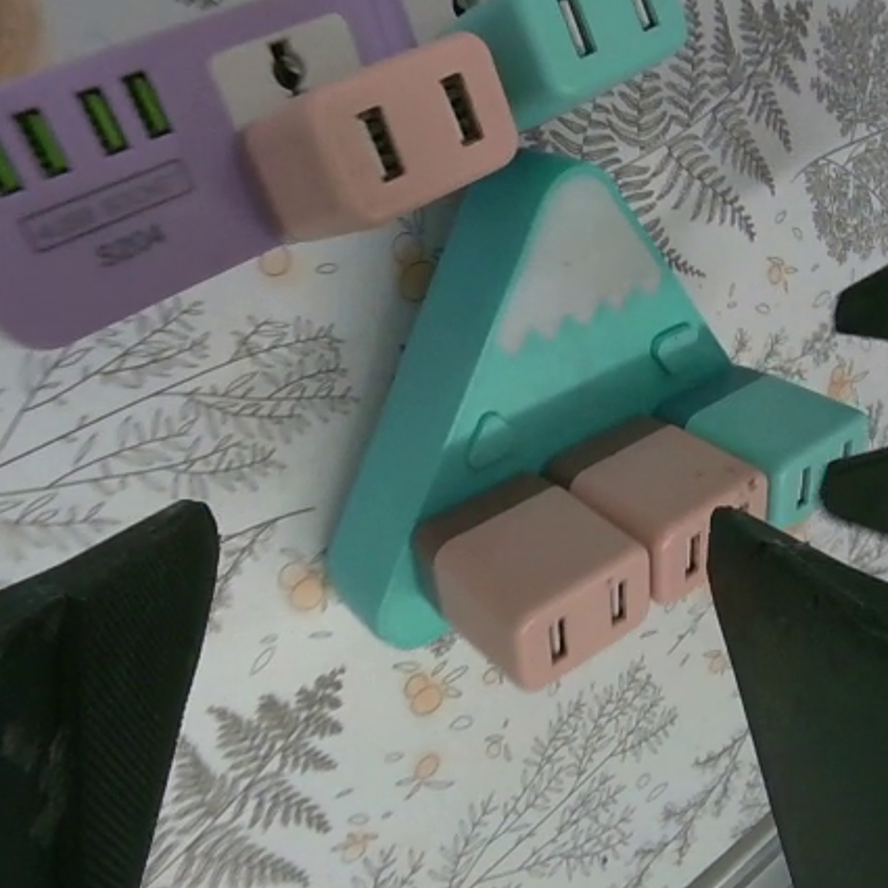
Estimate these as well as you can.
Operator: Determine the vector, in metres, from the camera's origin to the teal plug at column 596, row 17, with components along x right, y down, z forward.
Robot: (0.028, -0.079, 0.160)
